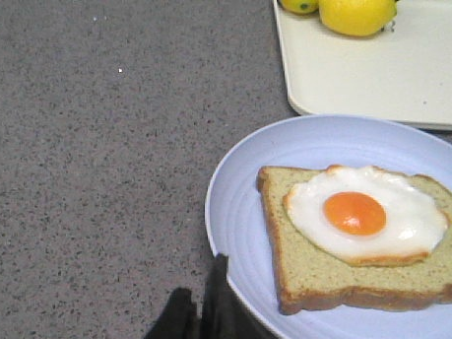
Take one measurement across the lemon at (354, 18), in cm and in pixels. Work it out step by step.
Physical span ~ 7.4 cm
Edges: (320, 18), (392, 18)
Span in the image = 392 - 320 = 72 px
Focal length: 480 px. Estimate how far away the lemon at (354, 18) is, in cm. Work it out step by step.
Distance = focal length * physical span / span in the image = 480 * 7.4 / 72 = 49.3 cm
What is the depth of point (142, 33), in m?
0.518
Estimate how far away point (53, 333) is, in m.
0.285
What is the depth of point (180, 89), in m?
0.456
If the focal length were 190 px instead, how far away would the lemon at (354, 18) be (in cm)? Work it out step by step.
Distance = focal length * physical span / span in the image = 190 * 7.4 / 72 = 19.5 cm
